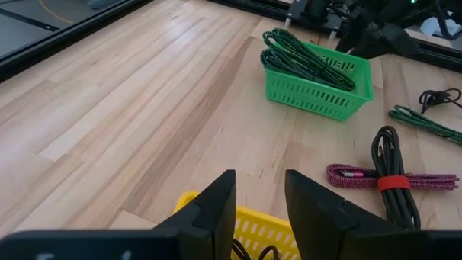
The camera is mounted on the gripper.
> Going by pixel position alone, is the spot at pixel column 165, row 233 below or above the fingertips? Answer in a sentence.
The spot at pixel column 165, row 233 appears below the fingertips in the frame.
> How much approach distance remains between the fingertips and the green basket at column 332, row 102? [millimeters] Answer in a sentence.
In the gripper's forward direction, the gap from the tips to the green basket at column 332, row 102 measures 246 millimeters.
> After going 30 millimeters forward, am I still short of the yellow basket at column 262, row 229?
yes
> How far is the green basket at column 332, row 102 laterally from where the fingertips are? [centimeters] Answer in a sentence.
For the fingers to line up with the green basket at column 332, row 102, the hand should shift 11.8 centimeters right.
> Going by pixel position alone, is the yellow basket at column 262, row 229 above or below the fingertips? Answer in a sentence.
The yellow basket at column 262, row 229 appears below the fingertips in the 2D image.
